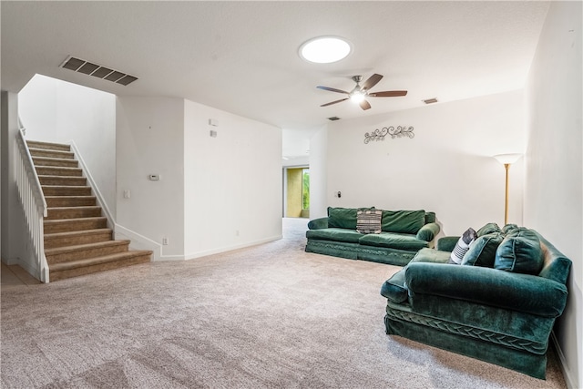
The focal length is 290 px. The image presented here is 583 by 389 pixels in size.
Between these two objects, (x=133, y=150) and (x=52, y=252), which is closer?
(x=52, y=252)

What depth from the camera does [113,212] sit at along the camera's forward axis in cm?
474

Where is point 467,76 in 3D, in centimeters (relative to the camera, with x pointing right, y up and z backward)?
(228, 153, -375)

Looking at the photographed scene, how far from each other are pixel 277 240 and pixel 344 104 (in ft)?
10.8

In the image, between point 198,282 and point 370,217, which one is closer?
point 198,282

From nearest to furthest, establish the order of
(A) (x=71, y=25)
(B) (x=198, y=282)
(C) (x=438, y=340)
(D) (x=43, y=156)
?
(C) (x=438, y=340), (A) (x=71, y=25), (B) (x=198, y=282), (D) (x=43, y=156)

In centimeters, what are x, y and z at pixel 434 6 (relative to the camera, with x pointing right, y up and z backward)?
(114, 150, -232)

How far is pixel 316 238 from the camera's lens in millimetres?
5105

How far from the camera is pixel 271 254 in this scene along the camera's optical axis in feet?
16.6

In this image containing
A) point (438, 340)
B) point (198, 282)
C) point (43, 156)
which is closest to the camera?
point (438, 340)

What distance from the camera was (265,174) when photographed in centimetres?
640

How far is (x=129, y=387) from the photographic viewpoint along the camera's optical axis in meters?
1.62

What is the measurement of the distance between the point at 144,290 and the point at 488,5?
4.23m

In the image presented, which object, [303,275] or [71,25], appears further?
[303,275]

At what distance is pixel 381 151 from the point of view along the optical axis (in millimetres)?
5570

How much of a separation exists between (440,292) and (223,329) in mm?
1635

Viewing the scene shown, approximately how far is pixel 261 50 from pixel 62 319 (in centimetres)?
311

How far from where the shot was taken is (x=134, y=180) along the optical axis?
4.63m

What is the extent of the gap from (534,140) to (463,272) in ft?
7.47

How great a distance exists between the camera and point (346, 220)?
17.6 ft

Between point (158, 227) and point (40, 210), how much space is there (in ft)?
4.89

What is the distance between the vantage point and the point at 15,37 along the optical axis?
9.05 ft

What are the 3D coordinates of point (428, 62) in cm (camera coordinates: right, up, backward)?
(158, 152, -334)
